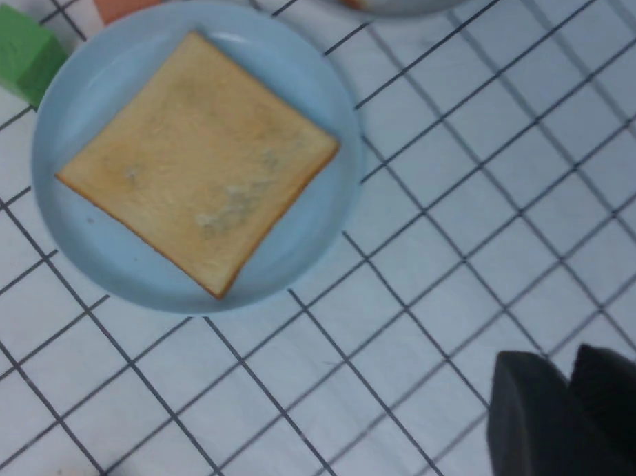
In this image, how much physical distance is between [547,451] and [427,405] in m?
0.298

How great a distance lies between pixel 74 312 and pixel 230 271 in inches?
3.88

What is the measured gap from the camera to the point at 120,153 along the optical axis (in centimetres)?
33.8

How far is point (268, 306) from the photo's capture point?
37.5 centimetres

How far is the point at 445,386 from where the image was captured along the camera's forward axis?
378mm

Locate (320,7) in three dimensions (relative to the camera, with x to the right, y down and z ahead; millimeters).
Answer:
(2, -152, 411)

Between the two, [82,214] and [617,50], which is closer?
[82,214]

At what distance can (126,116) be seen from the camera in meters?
0.349

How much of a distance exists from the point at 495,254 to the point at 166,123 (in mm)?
217

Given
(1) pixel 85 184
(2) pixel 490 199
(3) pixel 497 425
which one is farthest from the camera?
(2) pixel 490 199

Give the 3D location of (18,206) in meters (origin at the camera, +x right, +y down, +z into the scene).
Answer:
(-0.178, -0.019, 0.370)

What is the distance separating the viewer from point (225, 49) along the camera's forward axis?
392 mm

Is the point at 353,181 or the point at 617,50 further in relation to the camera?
the point at 617,50

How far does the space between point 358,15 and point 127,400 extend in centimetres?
27.7

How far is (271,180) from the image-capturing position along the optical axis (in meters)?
0.350

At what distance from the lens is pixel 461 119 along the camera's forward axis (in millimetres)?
409

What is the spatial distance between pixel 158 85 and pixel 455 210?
19.8cm

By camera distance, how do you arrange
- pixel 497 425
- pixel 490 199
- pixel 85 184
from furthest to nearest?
1. pixel 490 199
2. pixel 85 184
3. pixel 497 425

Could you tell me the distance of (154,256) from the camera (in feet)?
1.208

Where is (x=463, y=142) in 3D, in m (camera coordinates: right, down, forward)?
(0.094, -0.062, 0.406)

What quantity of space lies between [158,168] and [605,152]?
0.945 ft

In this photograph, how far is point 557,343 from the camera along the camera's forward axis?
0.391 m
